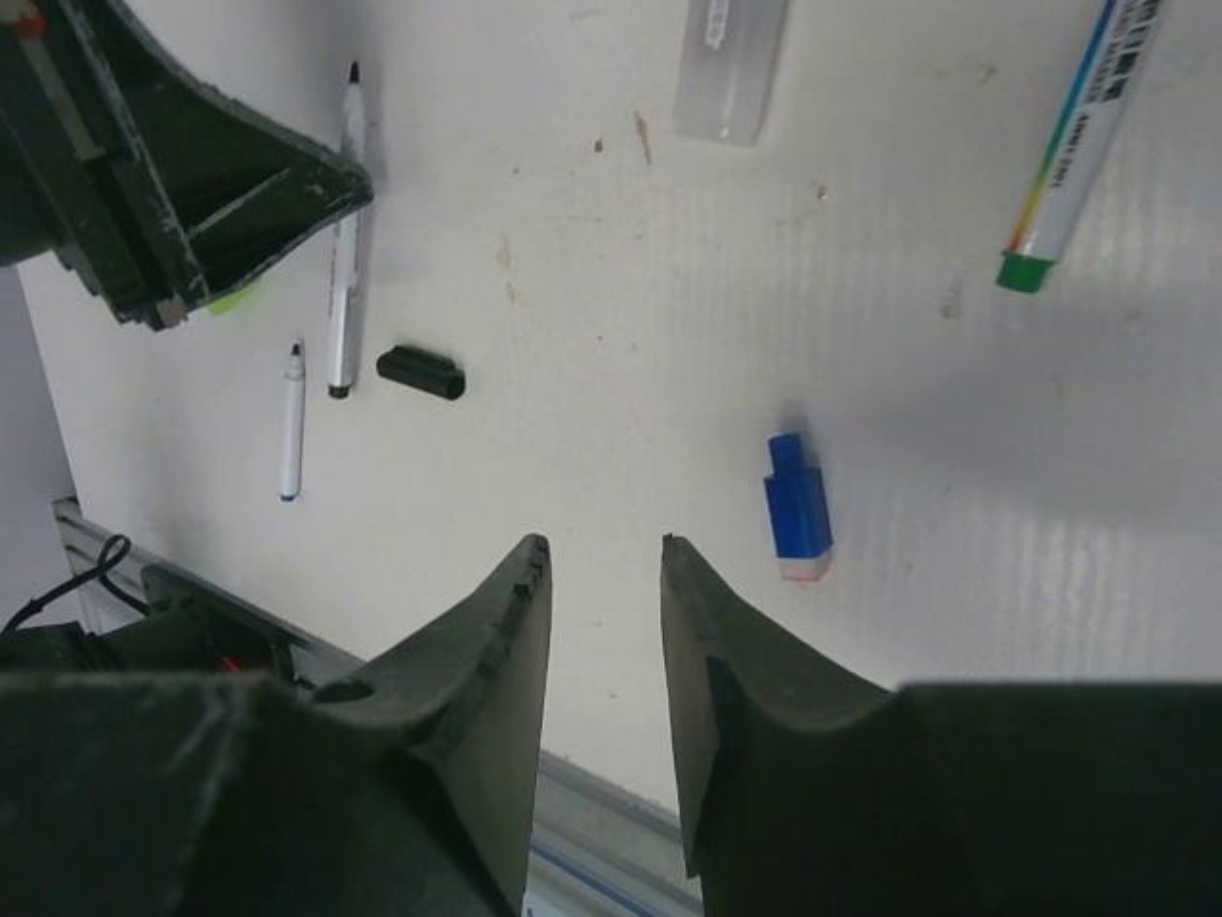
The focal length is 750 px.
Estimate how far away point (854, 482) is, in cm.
19.9
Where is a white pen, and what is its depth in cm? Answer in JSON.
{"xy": [346, 266], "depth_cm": 30.5}
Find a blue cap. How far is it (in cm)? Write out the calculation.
Pixel: (795, 486)
Endpoints: (786, 434), (806, 558)
Size in the image = √((806 - 786)² + (558 - 434)²) = 126 px
Real size ≈ 3.4 cm
Depth = focal length · real size / size in the image = 750 · 3.4 / 126 = 20.2 cm
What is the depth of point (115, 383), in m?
0.517
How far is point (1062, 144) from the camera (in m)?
0.145
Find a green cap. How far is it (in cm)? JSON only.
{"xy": [1024, 276], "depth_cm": 15.5}
